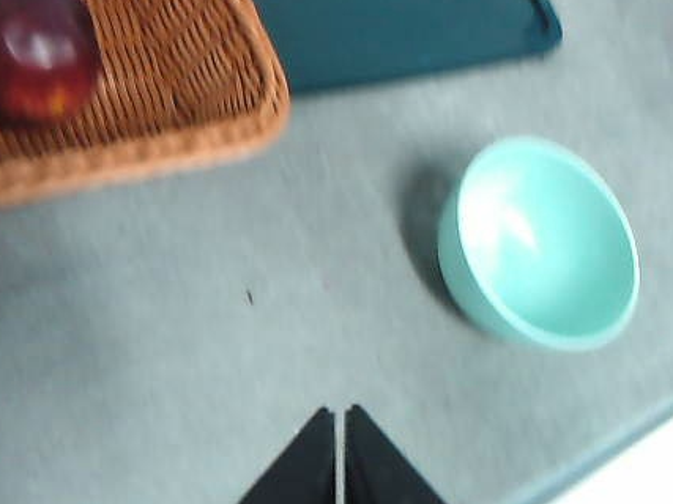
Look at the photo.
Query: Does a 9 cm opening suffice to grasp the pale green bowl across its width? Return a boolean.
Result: false
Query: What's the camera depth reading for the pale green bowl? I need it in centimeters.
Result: Its depth is about 45.7 cm.
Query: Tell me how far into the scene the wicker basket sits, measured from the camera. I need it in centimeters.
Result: I'd estimate 36.3 cm.
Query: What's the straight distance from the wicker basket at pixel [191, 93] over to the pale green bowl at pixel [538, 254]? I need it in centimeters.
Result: It's about 23.7 cm.
